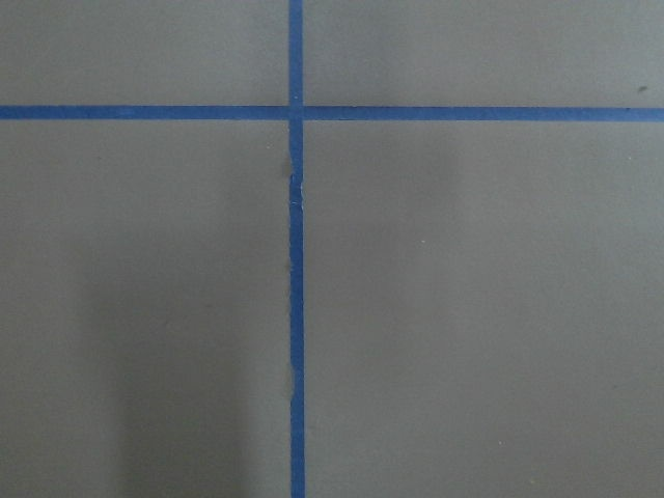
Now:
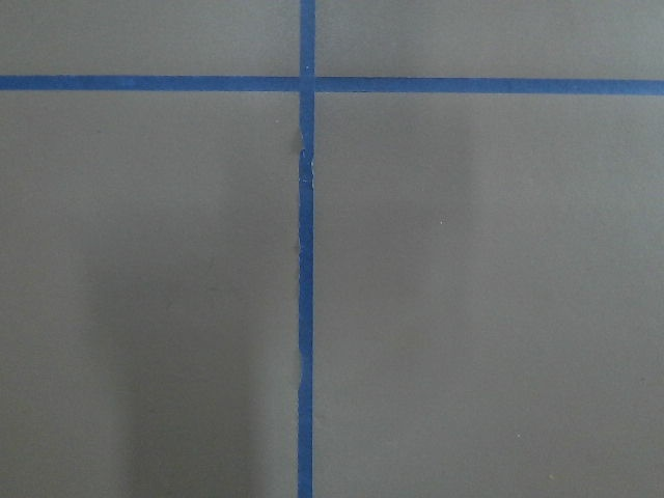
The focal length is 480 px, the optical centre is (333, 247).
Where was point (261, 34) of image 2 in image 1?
[253, 67]
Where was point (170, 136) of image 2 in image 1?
[167, 162]
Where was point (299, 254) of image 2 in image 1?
[290, 272]
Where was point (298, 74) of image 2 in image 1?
[287, 103]
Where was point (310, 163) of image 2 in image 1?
[300, 186]
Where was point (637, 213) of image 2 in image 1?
[604, 230]
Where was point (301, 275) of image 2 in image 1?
[292, 292]
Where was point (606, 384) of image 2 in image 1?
[580, 391]
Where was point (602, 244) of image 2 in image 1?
[572, 259]
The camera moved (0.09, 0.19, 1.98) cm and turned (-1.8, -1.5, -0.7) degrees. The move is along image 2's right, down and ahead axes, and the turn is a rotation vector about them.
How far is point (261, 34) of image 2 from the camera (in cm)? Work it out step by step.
Match in image 1: (253, 67)
Lens distortion: small
Corrected for the turn = (253, 67) rotated by (1.8, 1.5, 0.7) degrees = (267, 49)
Shift in y = 49 - 34 = 15 px
Pixels from centre = 49 - 247 = -198 px
Depth = (focal length * move down - pixels from centre * move ahead) / shift = (480 * 0.19 - (-198) * 1.98) / 15 = (91.2 - (-392.04)) / 15 = 483.24 / 15 = 32.2 cm
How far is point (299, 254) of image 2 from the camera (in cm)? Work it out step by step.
Match in image 1: (290, 272)
Lens distortion: small
Corrected for the turn = (290, 272) rotated by (1.8, 1.5, 0.7) degrees = (302, 256)
Shift in x = 302 - 299 = 3 px, too small to triangulate
Depth ≈ 32.8 cm
